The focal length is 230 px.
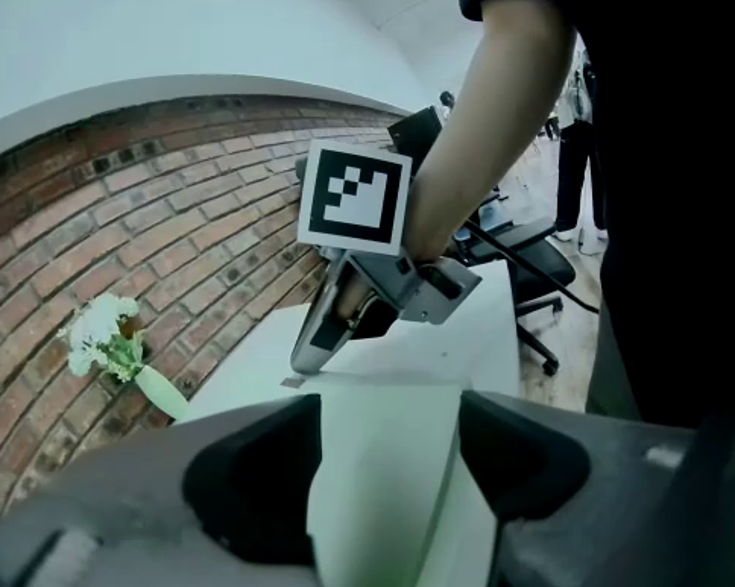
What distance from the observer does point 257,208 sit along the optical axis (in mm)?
658

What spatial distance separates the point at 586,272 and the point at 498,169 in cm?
159.4

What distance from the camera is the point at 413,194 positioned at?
0.157m

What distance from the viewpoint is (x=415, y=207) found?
6.24 inches

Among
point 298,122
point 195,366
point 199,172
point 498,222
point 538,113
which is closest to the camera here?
point 538,113

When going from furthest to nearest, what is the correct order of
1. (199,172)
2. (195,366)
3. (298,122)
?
(298,122) > (199,172) > (195,366)

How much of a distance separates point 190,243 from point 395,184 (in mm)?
586

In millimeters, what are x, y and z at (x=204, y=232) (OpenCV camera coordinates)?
(-425, -151, 521)

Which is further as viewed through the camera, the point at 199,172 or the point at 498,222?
the point at 498,222

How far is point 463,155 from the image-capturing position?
0.140m

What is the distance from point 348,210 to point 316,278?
0.710 metres

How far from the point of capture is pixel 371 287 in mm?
159

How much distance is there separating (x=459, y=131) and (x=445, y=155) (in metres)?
0.022

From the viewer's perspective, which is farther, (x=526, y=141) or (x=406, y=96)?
(x=406, y=96)

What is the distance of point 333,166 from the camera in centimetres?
12.0

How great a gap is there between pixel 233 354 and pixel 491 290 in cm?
57.6

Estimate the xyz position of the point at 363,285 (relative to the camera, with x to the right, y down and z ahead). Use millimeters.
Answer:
(-3, -5, 157)

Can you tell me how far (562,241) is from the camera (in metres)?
1.408

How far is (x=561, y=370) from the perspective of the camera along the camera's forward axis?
744 mm

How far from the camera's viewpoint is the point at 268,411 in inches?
2.66

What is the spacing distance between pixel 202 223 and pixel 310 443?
64.6 centimetres

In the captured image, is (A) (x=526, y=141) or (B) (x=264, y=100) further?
(B) (x=264, y=100)

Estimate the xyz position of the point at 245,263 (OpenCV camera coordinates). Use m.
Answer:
(-0.346, -0.082, 0.609)
